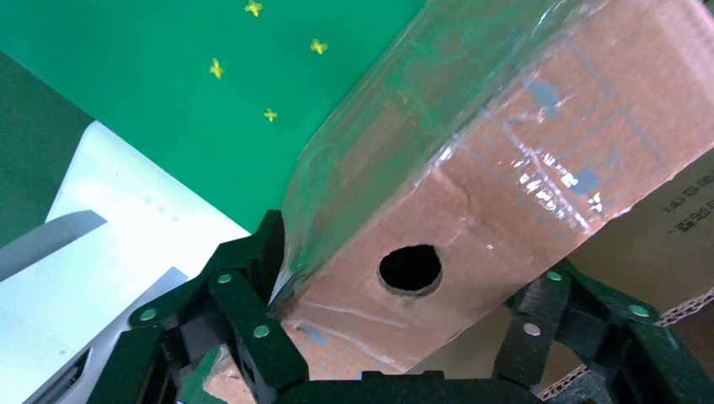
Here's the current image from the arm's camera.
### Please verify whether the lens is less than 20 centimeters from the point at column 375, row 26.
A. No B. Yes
A

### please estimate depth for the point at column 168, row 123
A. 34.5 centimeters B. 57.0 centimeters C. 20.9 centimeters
A

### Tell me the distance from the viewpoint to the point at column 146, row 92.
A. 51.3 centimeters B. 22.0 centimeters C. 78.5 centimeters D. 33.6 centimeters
D

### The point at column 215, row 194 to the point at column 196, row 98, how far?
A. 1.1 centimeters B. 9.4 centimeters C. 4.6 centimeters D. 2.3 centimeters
B

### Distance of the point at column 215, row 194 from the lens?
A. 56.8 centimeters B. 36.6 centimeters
B

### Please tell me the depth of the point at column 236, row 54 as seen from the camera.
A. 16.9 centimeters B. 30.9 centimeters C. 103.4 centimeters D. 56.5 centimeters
B

